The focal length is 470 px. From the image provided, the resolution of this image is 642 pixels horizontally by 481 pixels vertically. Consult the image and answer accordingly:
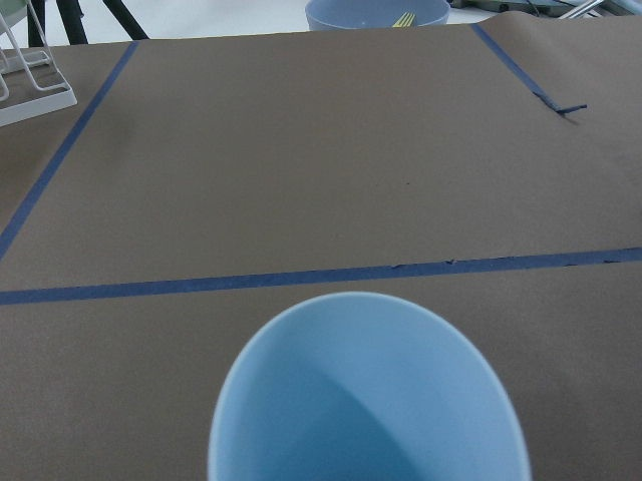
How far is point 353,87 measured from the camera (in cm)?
43.3

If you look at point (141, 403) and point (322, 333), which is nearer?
point (322, 333)

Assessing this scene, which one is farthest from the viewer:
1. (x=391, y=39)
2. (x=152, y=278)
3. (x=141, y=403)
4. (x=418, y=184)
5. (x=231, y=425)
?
(x=391, y=39)

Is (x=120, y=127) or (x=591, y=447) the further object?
(x=120, y=127)

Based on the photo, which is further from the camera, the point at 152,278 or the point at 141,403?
the point at 152,278

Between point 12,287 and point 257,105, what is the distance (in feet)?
0.788

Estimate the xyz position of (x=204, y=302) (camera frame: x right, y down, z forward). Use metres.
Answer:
(-0.062, 0.031, 0.248)

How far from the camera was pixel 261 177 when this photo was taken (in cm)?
33.0

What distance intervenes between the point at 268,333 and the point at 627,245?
0.768 ft

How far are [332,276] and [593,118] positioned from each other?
27.2 centimetres

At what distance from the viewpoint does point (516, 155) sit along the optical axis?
0.341 m

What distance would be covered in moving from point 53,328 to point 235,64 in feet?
1.102

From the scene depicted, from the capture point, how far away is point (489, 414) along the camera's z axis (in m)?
0.132

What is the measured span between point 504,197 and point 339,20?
0.499m

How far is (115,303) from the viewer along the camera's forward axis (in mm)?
249

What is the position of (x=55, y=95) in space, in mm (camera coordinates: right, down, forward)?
(-236, -131, 412)

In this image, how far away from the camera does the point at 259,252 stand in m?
0.275

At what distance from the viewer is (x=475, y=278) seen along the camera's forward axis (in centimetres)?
25.4

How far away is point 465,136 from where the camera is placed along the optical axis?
14.27 inches

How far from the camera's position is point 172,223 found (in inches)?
11.64

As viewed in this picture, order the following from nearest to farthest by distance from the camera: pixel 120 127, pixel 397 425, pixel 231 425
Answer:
1. pixel 231 425
2. pixel 397 425
3. pixel 120 127

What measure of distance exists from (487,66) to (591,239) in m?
0.252

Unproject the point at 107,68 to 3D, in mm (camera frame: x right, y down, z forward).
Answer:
(-222, -182, 484)
